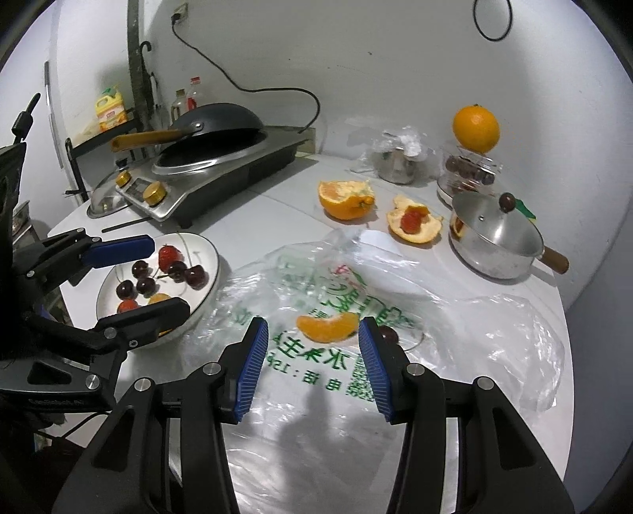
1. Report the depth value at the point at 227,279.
Estimated at 27.8 cm.
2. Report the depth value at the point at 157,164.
Estimated at 41.6 cm.
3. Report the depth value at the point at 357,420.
Estimated at 17.2 cm.
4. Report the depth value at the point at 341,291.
Estimated at 26.9 cm.
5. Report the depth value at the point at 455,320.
Estimated at 16.3 cm.
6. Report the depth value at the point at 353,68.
Estimated at 45.8 cm.
